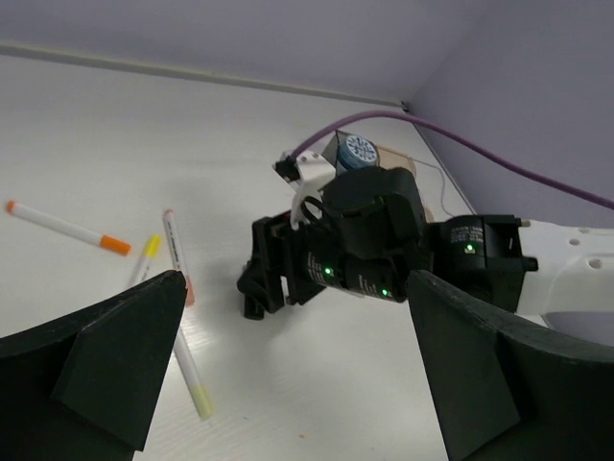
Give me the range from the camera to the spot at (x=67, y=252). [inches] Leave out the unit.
15.0
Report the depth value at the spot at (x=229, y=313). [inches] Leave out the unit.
17.0
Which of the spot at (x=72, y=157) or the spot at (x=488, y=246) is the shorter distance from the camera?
spot at (x=488, y=246)
